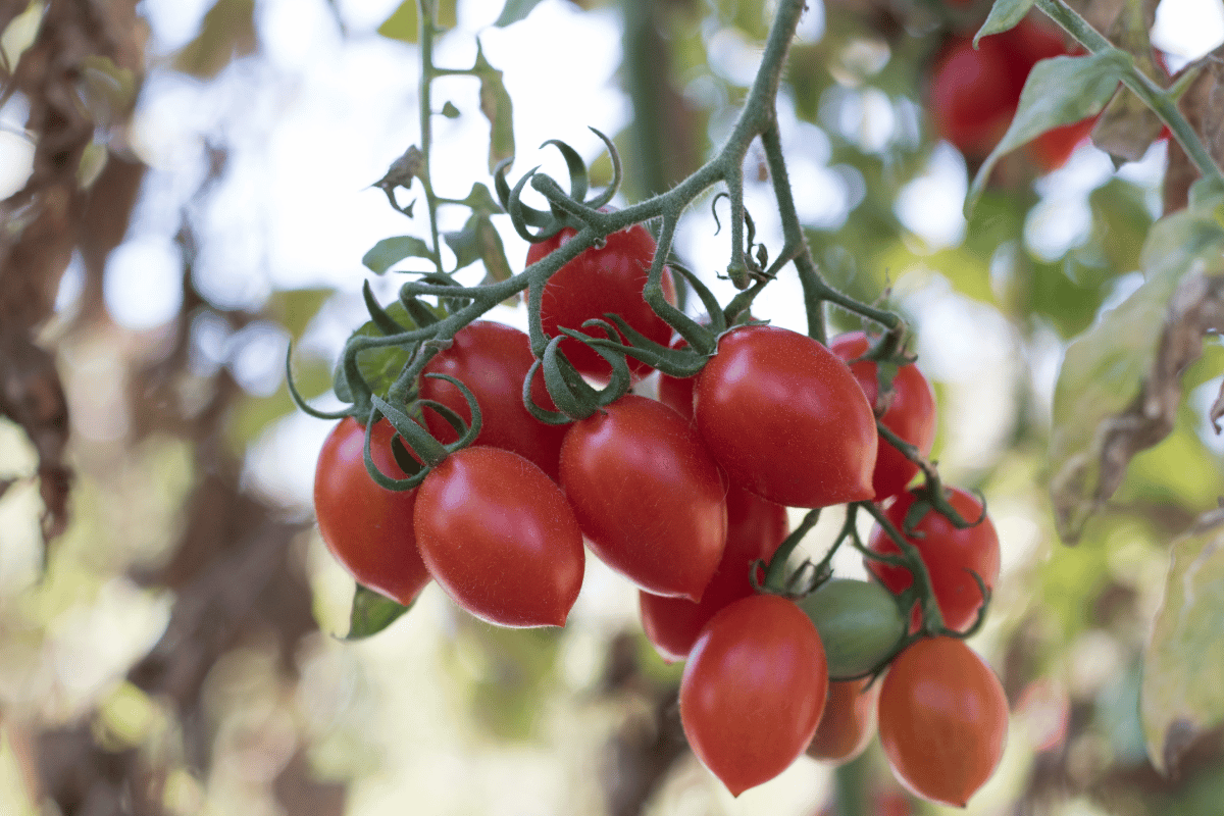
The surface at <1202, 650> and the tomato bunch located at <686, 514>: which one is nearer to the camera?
Closer: the surface at <1202, 650>

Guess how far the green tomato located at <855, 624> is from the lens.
Estimated at 32.8 centimetres.

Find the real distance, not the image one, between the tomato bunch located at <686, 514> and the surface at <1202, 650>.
Approximately 9.8 centimetres.

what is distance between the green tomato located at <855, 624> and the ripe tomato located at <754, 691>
It's about 3.8 centimetres.

